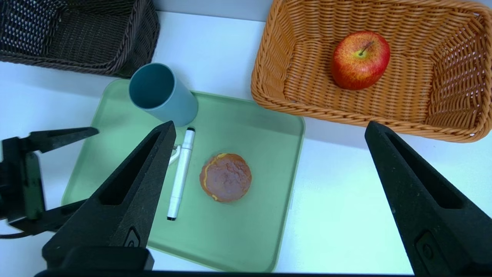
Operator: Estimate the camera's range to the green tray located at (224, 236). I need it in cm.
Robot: Depth: 38.6 cm.
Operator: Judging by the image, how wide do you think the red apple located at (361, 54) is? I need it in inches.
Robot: 2.8 in
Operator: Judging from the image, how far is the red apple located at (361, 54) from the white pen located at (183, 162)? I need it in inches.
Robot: roughly 12.4 in
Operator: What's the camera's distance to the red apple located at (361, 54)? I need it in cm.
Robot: That's 34.2 cm.
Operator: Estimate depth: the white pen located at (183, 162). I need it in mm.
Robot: Its depth is about 414 mm.
